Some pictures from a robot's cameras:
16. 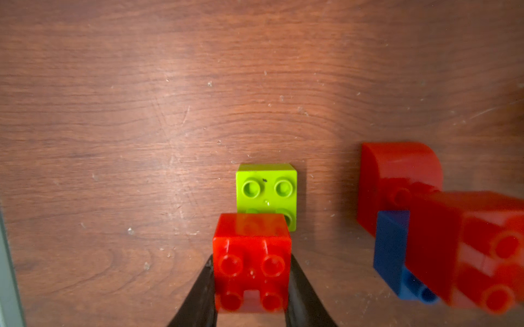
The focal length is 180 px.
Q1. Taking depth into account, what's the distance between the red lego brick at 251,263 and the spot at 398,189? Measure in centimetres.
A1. ~7.5 cm.

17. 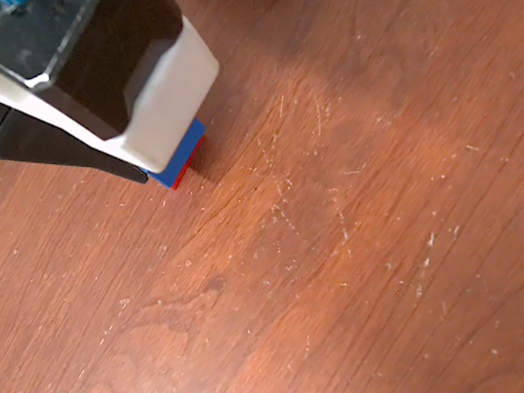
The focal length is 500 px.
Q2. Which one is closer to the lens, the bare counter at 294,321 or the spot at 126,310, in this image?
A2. The bare counter at 294,321.

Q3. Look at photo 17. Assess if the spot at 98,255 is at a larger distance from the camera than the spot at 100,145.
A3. Yes.

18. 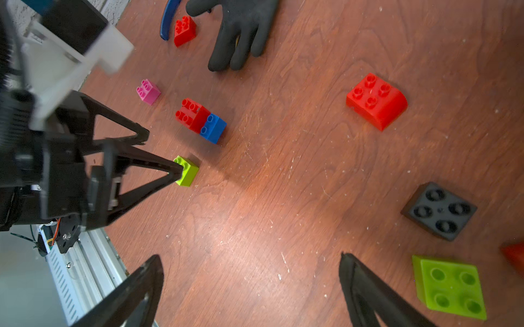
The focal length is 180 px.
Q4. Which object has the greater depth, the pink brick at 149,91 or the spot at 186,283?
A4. The pink brick at 149,91.

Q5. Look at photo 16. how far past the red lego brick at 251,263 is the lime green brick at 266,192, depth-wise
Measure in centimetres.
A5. ~2.1 cm.

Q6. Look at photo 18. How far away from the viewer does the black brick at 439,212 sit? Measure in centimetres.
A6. ~15.6 cm.

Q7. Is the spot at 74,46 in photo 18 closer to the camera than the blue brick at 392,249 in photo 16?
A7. No.

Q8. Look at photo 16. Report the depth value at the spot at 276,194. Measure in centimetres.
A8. ~9.5 cm.

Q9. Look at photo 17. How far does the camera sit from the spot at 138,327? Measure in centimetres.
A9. ~23.5 cm.

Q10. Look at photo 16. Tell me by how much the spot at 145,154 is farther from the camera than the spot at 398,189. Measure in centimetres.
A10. ~2.6 cm.

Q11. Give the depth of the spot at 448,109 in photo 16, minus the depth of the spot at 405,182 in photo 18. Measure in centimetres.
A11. -7.7 cm.

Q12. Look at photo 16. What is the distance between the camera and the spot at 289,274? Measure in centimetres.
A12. ~8.0 cm.

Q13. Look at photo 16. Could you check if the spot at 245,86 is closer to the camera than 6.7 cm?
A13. No.

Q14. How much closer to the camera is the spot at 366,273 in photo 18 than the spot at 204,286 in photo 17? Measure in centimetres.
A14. 14.2 cm.

